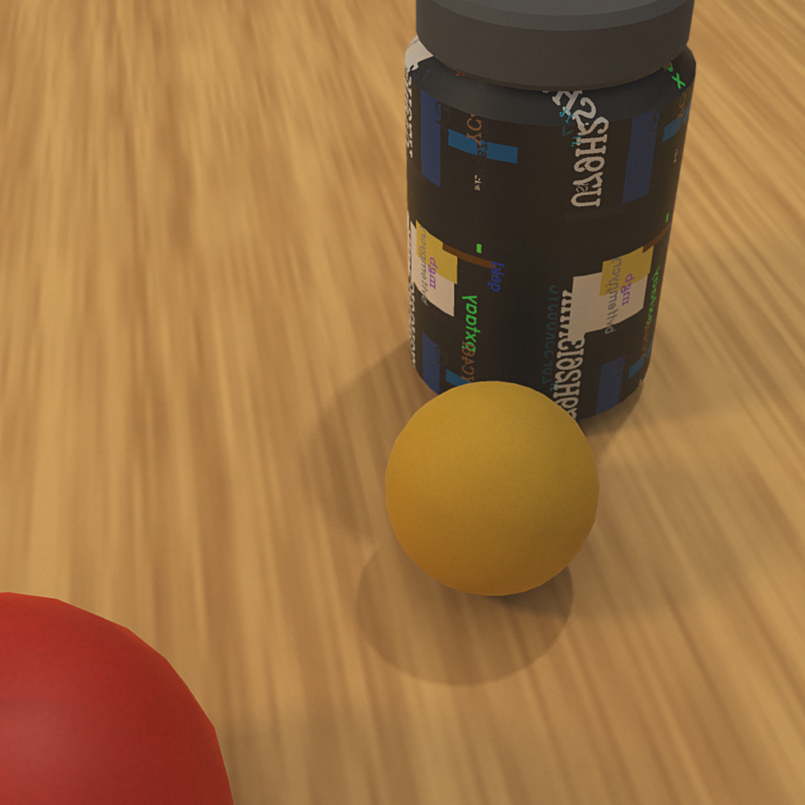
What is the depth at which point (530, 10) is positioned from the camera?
213mm

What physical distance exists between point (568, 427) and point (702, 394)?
78mm

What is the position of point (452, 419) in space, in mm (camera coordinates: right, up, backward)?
(10, -3, -220)

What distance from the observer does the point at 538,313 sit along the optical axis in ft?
0.82

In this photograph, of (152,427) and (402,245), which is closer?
(152,427)

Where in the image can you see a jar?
(542, 190)

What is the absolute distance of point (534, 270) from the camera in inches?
9.56

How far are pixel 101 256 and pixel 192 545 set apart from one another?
0.12m

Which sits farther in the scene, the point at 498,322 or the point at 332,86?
the point at 332,86

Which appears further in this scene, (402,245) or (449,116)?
(402,245)

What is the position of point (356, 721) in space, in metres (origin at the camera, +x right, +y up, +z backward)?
(-0.009, -0.061, -0.218)

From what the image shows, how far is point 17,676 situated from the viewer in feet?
0.49

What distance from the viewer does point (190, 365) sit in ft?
0.98

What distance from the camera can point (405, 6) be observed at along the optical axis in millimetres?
478

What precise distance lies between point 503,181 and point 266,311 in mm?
106

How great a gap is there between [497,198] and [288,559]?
8.9cm

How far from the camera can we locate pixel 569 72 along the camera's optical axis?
216 mm

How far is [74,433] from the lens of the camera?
0.922 feet
